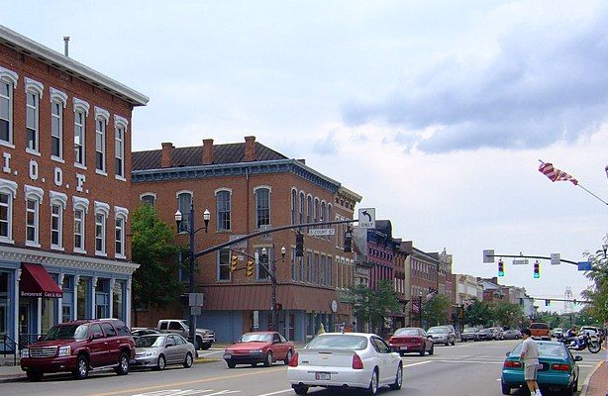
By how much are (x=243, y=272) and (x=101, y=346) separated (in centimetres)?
3954

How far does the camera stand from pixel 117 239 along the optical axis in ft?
160

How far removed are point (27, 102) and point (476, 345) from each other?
42.7m

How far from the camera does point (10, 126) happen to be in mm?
39598

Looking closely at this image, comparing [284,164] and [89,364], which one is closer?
[89,364]

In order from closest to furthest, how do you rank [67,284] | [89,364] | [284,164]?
[89,364]
[67,284]
[284,164]

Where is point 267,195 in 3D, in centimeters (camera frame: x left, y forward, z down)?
(266, 7120, -18)

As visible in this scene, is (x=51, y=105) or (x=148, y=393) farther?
(x=51, y=105)

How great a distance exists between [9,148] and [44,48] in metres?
4.75

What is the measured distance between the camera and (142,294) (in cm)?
6704

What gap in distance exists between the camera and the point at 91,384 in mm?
26643

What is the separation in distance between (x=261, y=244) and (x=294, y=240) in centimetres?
244

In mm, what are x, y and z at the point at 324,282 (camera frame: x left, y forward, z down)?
(-1623, 78041, 6796)

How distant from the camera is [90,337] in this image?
30585mm

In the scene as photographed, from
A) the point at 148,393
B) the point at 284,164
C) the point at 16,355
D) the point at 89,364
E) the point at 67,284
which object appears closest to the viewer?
the point at 148,393

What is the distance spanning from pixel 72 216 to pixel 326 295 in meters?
36.5

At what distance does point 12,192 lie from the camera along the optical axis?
3939cm

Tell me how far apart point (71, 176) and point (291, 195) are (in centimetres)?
2862

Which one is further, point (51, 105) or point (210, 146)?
point (210, 146)

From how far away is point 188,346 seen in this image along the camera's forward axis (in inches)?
1481

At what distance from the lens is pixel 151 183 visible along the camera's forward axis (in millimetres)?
74938

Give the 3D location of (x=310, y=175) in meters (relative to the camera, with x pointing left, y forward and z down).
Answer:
(-0.49, 75.10, -1.72)

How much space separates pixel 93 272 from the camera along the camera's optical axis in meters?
45.4
